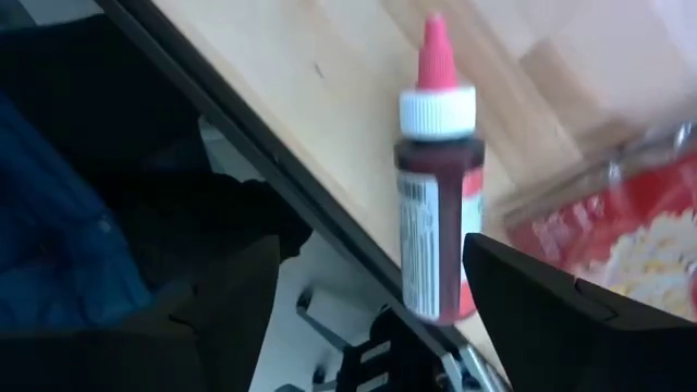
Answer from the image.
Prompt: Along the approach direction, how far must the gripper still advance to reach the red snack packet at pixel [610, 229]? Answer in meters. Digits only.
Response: 0.037

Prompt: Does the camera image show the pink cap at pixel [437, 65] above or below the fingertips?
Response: above

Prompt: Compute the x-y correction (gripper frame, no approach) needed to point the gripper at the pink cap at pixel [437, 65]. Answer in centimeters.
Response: right by 2.1, up by 5.5

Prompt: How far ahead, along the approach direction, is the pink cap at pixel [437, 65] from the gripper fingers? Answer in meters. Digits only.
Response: 0.038

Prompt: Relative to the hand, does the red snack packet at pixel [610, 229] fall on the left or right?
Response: right

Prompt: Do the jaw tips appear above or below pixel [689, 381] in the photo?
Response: above

